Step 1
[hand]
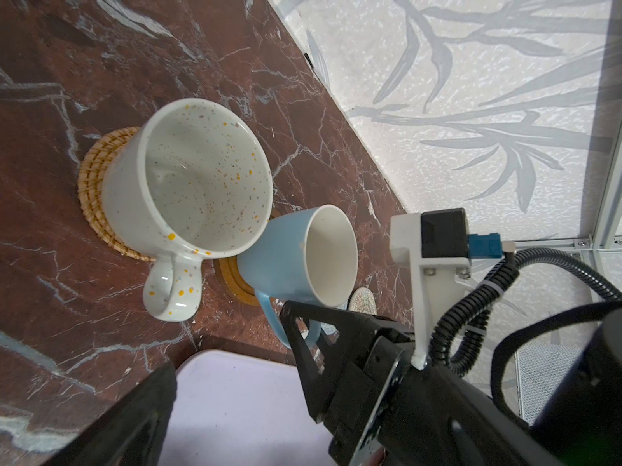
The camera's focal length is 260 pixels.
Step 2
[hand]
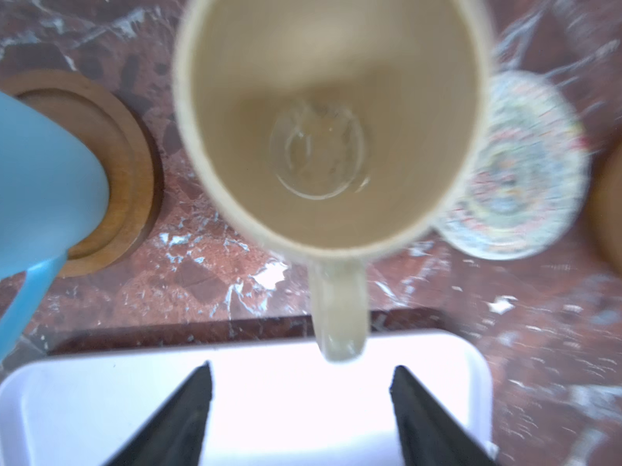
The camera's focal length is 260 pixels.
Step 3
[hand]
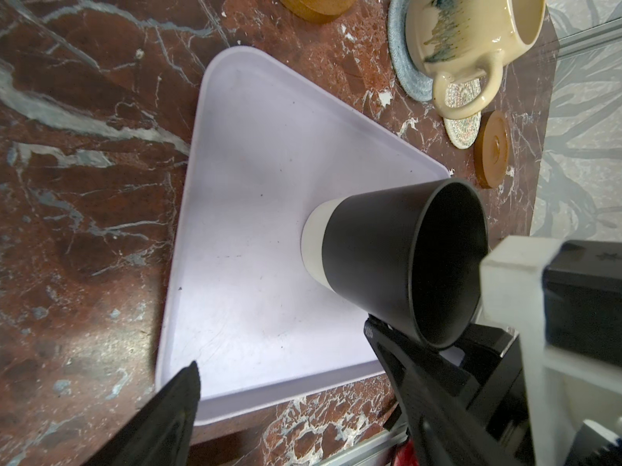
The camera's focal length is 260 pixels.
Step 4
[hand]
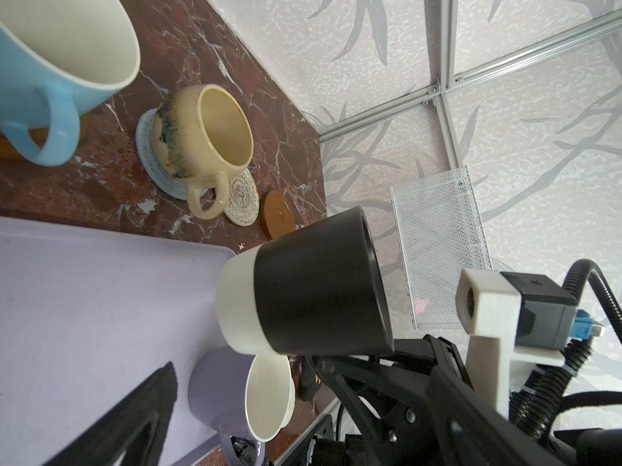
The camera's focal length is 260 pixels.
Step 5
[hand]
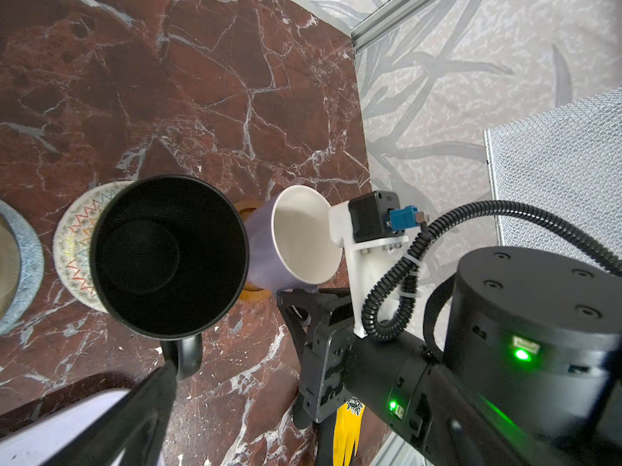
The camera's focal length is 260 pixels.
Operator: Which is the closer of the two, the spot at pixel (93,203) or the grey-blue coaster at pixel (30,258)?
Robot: The grey-blue coaster at pixel (30,258)
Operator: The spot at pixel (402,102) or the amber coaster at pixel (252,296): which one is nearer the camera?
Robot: The amber coaster at pixel (252,296)
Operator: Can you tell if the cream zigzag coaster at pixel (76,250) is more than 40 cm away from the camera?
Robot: No
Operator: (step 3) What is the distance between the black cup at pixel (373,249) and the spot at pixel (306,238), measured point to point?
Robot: Around 6.9 cm
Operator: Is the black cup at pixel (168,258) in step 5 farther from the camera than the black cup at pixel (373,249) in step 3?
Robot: Yes
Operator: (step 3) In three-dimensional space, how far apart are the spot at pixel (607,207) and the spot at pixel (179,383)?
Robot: Around 84.5 cm
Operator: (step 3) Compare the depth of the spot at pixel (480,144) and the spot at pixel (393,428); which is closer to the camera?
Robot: The spot at pixel (393,428)
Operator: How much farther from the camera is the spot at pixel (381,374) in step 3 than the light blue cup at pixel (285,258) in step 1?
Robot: 9.0 cm
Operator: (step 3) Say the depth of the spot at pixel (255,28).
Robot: Around 17.4 cm
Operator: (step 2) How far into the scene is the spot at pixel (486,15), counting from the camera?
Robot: Around 16.4 cm
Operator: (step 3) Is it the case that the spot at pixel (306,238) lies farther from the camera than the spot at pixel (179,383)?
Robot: Yes
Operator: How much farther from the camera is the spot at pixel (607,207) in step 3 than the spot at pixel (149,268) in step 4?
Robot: 31.1 cm
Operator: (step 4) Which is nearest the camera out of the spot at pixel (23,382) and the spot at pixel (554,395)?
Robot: The spot at pixel (554,395)
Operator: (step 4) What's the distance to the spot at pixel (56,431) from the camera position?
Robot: Around 18.7 cm
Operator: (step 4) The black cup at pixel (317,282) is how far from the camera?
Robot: Around 14.1 cm
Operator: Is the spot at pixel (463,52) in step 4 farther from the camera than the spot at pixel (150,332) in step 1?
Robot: Yes
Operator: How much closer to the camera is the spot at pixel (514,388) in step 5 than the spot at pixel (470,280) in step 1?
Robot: 5.4 cm
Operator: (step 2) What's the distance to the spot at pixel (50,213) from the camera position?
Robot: Around 10.8 cm
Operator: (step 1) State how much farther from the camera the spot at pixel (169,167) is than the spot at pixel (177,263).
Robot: Around 7.1 cm
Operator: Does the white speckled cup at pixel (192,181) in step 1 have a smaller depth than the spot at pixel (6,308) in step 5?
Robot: No
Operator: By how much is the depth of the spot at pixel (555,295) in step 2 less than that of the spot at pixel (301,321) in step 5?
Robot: 6.4 cm
